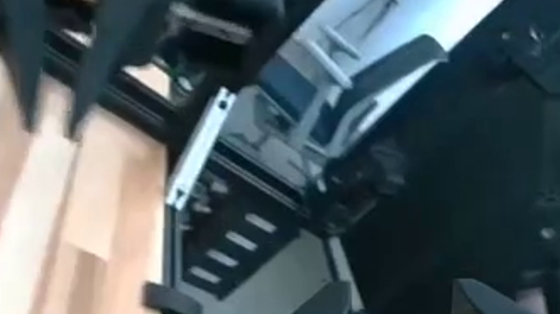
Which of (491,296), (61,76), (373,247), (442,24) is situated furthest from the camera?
(442,24)

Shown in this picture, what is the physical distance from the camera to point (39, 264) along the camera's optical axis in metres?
0.441

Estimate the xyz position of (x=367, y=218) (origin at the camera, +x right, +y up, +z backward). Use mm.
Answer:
(465, -325, -2837)

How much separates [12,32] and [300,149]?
6.722 feet

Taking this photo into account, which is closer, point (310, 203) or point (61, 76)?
point (61, 76)

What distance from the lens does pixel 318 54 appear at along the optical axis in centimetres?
211.4

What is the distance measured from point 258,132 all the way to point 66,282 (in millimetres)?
1877

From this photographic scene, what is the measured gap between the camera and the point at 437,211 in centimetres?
245.7

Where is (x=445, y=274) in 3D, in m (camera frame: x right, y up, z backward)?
(0.720, -0.510, -2.279)

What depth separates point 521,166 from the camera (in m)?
2.193

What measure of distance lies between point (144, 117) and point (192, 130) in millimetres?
58

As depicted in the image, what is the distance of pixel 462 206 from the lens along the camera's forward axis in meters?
2.352

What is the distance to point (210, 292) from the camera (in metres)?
0.833

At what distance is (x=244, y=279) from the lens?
2.718 ft

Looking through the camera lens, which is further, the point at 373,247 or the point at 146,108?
the point at 373,247

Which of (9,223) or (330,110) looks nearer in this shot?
(9,223)

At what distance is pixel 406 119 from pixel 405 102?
133mm

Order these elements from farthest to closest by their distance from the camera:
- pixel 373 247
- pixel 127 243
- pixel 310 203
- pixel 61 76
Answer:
pixel 373 247 > pixel 310 203 > pixel 61 76 > pixel 127 243

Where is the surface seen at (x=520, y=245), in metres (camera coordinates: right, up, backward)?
(0.955, -0.350, -2.053)

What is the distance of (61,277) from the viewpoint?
1.459 feet

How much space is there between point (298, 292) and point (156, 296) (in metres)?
1.963

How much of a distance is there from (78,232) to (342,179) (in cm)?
38.9

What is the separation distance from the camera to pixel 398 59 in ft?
7.718
